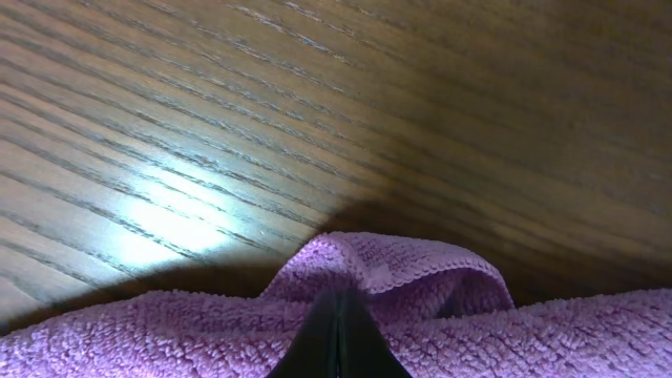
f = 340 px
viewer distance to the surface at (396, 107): 0.107 metres
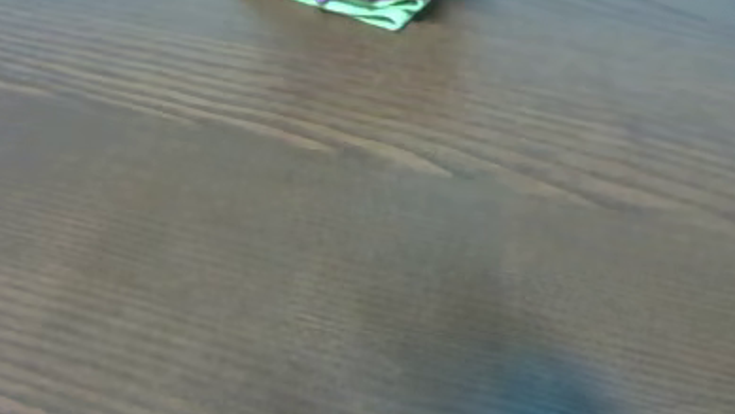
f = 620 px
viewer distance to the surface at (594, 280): 0.270 metres
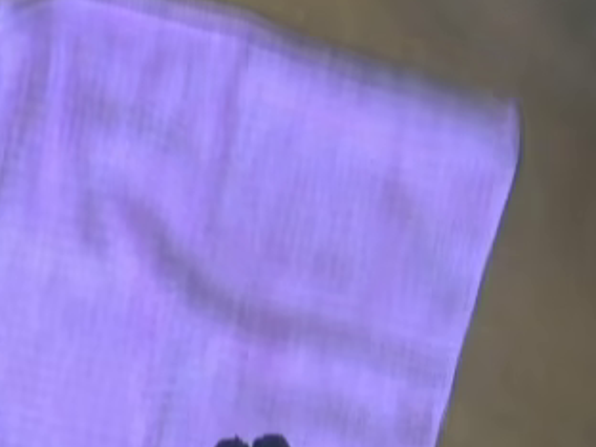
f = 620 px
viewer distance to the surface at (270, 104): 0.315 metres
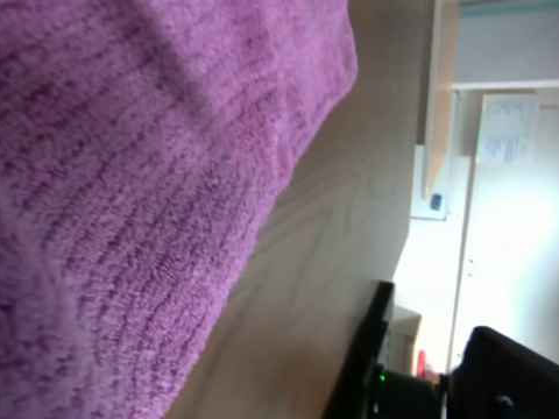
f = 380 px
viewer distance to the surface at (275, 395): 0.240 metres
